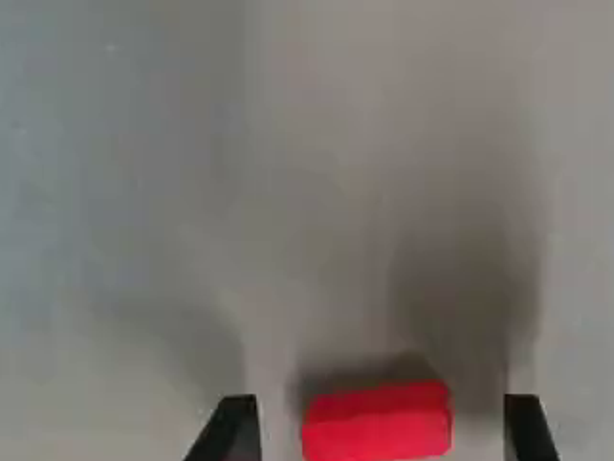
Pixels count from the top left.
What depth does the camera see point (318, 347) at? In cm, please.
16.8 cm
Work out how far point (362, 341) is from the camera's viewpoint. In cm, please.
16.6 cm
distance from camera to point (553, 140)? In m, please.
0.145 m
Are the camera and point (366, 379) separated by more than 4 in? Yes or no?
yes
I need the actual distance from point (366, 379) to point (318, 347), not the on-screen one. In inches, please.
0.5 in
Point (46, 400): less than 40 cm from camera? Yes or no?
yes
